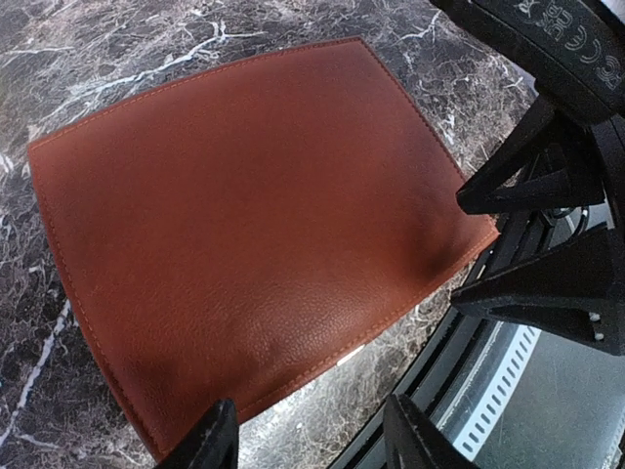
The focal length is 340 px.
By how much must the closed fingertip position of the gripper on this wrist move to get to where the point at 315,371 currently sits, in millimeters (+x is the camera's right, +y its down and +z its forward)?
(3, 7, 50)

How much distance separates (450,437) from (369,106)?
0.901 ft

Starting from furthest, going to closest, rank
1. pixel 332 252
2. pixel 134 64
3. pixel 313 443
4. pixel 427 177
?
pixel 134 64 → pixel 313 443 → pixel 427 177 → pixel 332 252

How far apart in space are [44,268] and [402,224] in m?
0.242

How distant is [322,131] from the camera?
175 mm

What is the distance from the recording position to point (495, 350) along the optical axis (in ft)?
0.899

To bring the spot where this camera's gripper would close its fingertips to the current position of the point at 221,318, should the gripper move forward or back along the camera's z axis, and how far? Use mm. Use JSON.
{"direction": "forward", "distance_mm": 43}

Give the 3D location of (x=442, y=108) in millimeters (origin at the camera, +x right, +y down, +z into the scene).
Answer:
(157, -143, 339)

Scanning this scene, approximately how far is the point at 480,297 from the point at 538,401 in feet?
0.986

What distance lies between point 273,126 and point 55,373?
22.0 centimetres

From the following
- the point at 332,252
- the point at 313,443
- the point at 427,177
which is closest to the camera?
the point at 332,252

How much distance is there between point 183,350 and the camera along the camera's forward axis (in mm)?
128

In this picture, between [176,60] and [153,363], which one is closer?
[153,363]

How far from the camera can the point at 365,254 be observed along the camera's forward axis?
0.533ft

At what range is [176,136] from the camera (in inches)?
5.99

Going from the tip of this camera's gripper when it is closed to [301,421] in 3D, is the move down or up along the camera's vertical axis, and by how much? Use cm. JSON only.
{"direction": "down", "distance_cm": 7.9}

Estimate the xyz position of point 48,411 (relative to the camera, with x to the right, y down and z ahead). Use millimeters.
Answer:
(-180, 124, 165)

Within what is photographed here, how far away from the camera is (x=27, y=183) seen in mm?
199

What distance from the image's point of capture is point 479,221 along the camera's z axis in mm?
190

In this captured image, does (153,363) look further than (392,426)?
Yes

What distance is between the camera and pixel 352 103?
0.186 metres

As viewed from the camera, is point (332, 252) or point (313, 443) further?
point (313, 443)

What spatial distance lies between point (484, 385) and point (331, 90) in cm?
28.3

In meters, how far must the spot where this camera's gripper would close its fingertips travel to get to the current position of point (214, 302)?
0.065

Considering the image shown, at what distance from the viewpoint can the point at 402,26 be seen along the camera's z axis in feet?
1.199

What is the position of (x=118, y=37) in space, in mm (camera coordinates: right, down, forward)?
(-180, -192, 251)

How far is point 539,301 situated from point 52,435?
290 mm
